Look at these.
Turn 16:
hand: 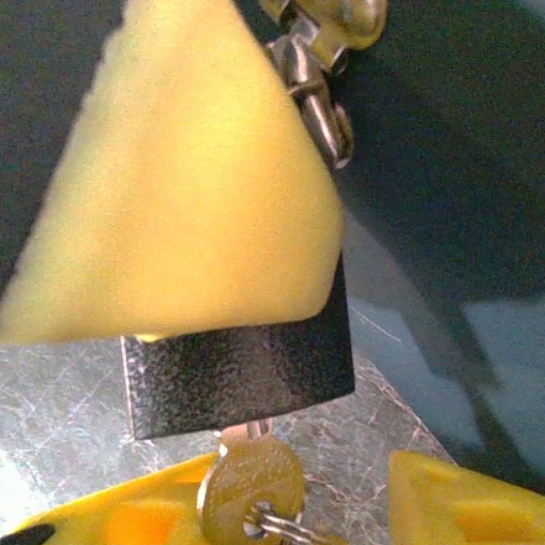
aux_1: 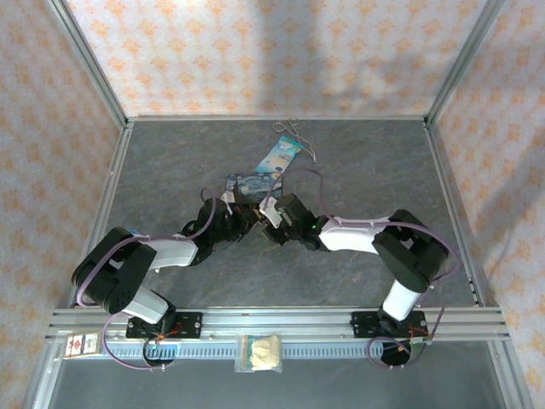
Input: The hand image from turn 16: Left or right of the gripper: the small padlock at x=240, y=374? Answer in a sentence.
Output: With the gripper as reference, the small padlock at x=240, y=374 sits to the left.
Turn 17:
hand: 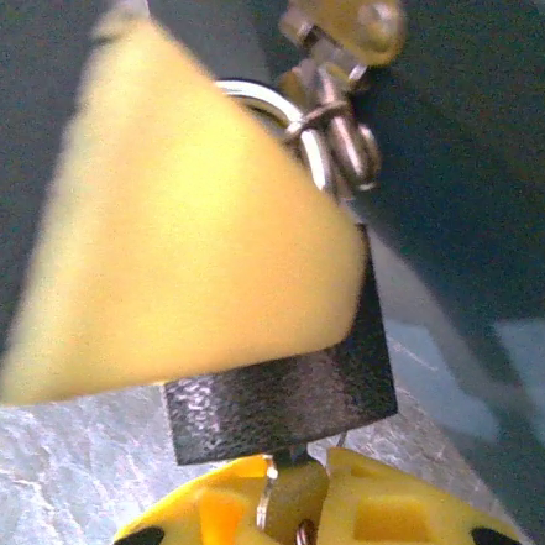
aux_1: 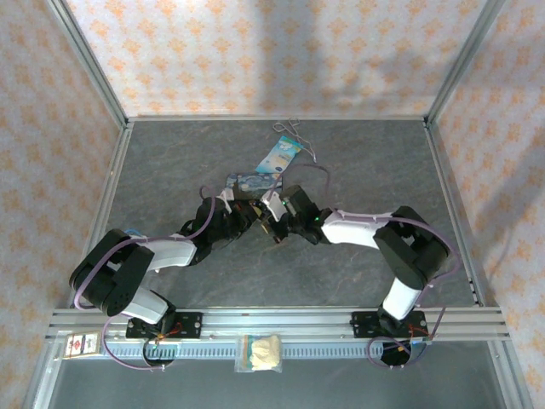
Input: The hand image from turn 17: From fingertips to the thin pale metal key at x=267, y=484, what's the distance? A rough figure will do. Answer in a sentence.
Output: Measured at the fingertips, my distance to the thin pale metal key at x=267, y=484 is 0.02 m.
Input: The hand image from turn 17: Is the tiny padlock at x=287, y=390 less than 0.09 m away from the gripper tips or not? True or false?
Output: True.
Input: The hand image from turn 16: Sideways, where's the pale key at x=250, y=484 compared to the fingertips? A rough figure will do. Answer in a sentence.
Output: Measured left/right from the fingertips, the pale key at x=250, y=484 sits 0.01 m left.
